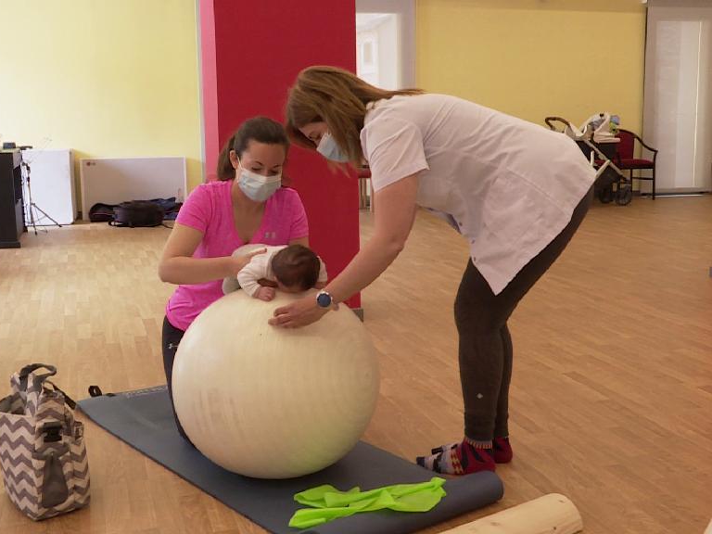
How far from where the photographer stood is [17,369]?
396 cm

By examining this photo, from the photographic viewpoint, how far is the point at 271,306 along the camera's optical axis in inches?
94.4

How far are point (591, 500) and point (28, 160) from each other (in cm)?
848

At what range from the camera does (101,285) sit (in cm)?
610

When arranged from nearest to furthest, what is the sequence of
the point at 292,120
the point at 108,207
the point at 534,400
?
the point at 292,120
the point at 534,400
the point at 108,207

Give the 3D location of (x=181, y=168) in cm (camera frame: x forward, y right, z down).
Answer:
(1032, -201, -114)

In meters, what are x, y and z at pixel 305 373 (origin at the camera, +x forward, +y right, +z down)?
(2.31, -0.13, 0.27)

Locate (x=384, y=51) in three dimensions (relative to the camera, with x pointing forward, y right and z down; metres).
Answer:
(11.10, 0.35, -2.69)

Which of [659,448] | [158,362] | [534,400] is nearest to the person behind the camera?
[659,448]

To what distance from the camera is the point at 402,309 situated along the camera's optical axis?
5061 mm

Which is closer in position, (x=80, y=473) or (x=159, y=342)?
(x=80, y=473)

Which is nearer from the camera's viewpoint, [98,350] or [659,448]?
[659,448]

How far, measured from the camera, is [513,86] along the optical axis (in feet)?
36.9

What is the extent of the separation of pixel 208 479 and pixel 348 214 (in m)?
2.31

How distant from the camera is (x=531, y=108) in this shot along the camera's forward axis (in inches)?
446

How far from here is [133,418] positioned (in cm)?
319

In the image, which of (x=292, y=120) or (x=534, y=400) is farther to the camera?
(x=534, y=400)

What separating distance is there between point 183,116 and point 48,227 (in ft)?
6.86

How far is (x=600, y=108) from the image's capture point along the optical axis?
11.5 m

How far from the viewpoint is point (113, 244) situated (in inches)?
321

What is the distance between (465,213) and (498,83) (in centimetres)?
917

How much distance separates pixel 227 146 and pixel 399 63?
8.39m

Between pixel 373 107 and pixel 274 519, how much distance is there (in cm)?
108
